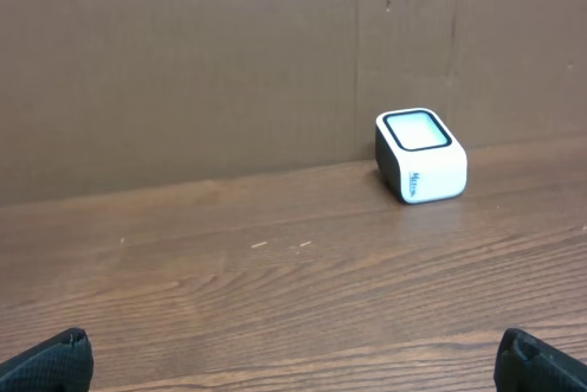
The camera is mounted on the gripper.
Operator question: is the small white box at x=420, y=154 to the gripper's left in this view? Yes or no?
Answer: no
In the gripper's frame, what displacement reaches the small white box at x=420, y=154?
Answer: right: 0.166 m, down: 0.072 m, forward: 0.392 m
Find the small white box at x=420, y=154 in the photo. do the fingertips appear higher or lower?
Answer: lower
